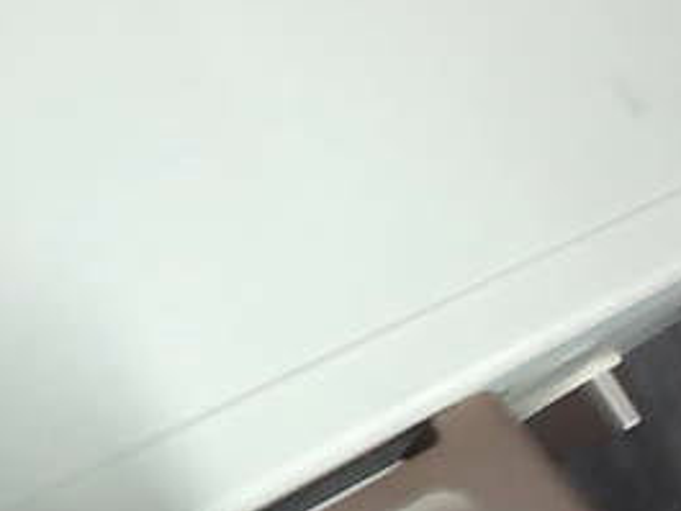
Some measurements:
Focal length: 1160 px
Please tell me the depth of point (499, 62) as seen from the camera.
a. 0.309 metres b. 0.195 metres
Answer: b.
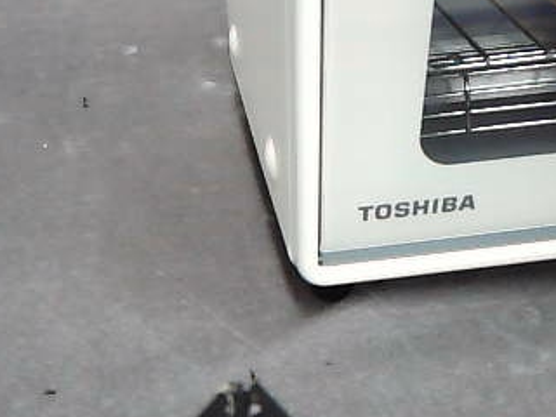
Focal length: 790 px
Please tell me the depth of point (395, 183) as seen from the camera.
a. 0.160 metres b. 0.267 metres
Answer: b.
